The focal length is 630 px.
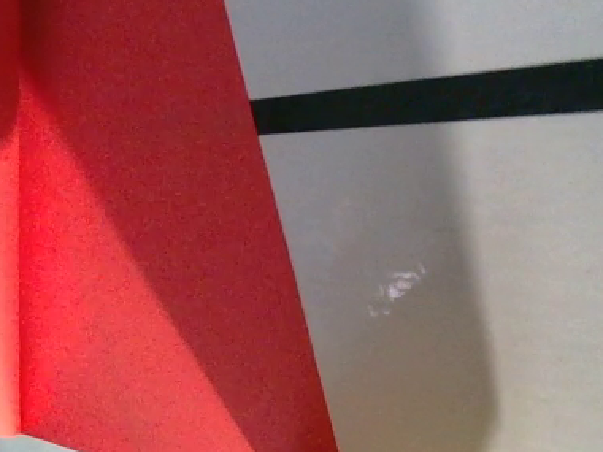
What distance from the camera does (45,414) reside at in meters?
0.140

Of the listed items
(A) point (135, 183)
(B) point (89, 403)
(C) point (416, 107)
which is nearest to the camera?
(C) point (416, 107)

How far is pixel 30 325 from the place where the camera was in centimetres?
12.4

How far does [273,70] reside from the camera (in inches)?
2.64

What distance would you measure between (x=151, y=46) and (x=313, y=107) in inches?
0.88

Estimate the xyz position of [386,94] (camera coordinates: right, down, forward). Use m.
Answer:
(0.008, -0.012, 0.060)

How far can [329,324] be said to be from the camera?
0.246ft

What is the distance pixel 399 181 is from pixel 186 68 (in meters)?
0.028

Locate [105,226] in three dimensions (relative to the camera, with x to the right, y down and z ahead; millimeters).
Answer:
(-29, 0, 93)

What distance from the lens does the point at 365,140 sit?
0.207ft

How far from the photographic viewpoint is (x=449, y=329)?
6.5cm

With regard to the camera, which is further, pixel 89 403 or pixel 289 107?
pixel 89 403

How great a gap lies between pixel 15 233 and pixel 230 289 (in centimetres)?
4.7

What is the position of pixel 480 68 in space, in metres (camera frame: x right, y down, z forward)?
(0.015, -0.013, 0.054)

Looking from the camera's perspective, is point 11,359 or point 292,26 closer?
point 292,26

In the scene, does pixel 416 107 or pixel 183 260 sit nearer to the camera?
pixel 416 107

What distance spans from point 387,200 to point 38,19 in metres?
0.054

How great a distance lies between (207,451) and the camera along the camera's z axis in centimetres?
10.2

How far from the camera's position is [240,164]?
2.89 inches

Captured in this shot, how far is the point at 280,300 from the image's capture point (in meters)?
0.078

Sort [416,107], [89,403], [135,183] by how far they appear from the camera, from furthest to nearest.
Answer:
1. [89,403]
2. [135,183]
3. [416,107]

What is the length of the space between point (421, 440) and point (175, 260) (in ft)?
0.132

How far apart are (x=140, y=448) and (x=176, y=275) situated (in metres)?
0.047
